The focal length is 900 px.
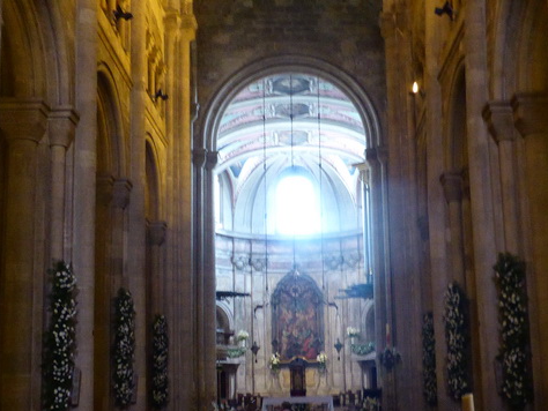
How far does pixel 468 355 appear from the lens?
721 inches

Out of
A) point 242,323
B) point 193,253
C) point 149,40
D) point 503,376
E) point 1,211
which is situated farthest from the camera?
point 242,323

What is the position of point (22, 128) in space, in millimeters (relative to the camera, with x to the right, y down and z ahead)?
(-4285, -1298, 15762)

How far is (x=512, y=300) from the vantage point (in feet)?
48.0

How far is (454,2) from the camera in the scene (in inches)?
792

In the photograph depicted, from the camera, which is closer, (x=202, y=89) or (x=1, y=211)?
(x=1, y=211)

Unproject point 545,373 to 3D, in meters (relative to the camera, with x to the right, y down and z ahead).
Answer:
(4.40, 2.73, 14.19)

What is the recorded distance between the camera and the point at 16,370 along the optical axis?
14.6 metres

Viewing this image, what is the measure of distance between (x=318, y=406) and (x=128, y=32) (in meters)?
22.0

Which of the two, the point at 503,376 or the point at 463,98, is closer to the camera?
the point at 503,376

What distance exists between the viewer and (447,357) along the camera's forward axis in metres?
19.2

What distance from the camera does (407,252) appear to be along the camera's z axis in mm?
26641

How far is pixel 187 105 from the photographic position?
29.2 meters

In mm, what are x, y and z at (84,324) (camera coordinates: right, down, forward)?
(-3329, 2126, 15999)

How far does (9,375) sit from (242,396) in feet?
97.7

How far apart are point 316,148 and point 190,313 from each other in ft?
82.9

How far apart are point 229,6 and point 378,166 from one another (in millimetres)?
8189

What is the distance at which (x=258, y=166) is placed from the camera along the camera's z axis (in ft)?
176

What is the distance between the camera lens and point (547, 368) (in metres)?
14.2

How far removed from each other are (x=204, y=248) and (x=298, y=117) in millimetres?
15003

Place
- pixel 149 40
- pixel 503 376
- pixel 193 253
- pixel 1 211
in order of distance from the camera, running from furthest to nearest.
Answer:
pixel 193 253 → pixel 149 40 → pixel 1 211 → pixel 503 376

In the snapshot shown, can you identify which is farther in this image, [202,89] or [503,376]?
[202,89]

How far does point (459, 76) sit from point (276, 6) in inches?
599
